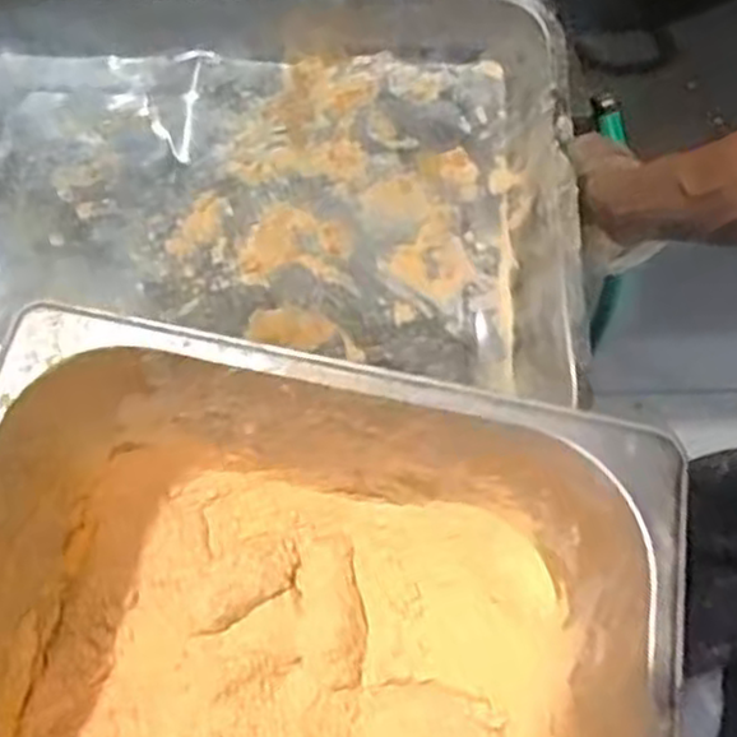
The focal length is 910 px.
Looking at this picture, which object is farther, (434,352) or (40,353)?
(434,352)

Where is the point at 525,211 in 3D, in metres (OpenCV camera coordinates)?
(0.090, -0.092, 0.530)

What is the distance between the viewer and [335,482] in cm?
45.6

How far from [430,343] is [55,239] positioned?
0.226 meters

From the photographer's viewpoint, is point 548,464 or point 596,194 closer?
point 548,464

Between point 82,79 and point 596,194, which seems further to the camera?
point 596,194

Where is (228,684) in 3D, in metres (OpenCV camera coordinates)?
(-0.064, 0.141, 0.423)

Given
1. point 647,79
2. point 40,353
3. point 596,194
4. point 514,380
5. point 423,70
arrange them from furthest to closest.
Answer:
point 647,79 > point 596,194 > point 423,70 > point 514,380 > point 40,353

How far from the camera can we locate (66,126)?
1.778ft

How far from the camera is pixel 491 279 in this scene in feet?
1.723

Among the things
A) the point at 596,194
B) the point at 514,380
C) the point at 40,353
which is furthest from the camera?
the point at 596,194

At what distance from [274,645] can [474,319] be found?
204 mm

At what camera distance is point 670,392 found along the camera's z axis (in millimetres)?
1400

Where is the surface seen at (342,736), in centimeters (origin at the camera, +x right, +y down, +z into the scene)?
(-1.3, 16.3, 42.8)

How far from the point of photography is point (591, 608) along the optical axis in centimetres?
38.5

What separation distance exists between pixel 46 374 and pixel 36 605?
12.1 cm

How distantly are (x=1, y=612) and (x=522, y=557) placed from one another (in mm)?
225

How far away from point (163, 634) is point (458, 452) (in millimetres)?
172

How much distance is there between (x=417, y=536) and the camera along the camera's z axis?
0.460 metres

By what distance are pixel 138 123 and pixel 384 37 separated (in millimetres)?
163

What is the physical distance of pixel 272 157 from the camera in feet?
1.789

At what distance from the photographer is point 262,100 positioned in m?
0.556

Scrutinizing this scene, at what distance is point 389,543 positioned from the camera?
0.466 meters
